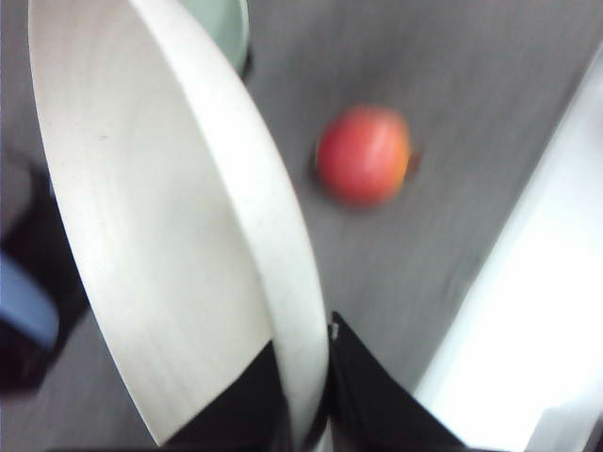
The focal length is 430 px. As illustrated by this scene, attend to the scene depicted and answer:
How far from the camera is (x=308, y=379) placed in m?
0.093

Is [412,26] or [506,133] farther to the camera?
[412,26]

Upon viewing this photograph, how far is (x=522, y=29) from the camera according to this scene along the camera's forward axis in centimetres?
45.1

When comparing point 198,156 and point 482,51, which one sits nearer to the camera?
point 198,156

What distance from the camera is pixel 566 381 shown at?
34.0 cm

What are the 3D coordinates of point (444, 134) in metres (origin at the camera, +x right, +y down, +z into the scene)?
(0.129, -0.090, 0.422)

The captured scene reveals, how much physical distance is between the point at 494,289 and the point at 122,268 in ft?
0.975

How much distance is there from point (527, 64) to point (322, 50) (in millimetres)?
212

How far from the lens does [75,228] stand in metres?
0.228

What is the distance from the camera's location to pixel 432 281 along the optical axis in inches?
14.89

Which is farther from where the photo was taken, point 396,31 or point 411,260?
point 396,31

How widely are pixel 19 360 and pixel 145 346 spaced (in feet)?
0.821

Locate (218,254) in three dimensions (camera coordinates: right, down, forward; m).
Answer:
(-0.036, 0.011, 0.162)

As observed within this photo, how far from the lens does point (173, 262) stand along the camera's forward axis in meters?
0.187

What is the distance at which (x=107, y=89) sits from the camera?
0.560 feet

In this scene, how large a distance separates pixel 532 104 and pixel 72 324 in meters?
0.485

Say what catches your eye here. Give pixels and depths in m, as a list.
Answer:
- white plate [179,235]: 0.178 m

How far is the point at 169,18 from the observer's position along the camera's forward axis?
0.084 m
